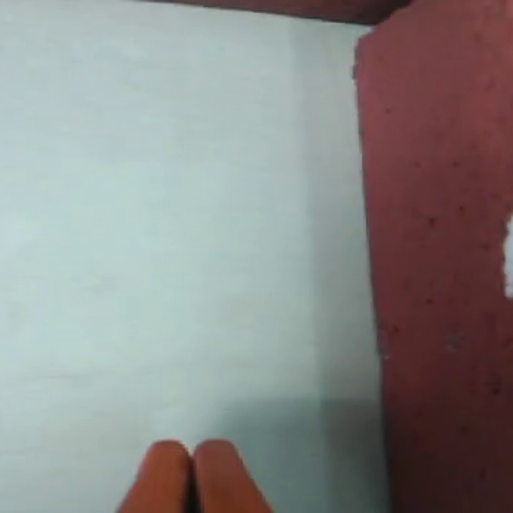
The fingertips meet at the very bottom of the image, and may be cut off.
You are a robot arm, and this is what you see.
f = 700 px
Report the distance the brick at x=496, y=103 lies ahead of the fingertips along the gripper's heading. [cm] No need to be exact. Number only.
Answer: 2
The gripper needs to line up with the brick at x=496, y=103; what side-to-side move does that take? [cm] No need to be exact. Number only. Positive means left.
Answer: -5
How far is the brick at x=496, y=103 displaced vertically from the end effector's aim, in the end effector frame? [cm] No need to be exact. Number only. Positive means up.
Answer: 6
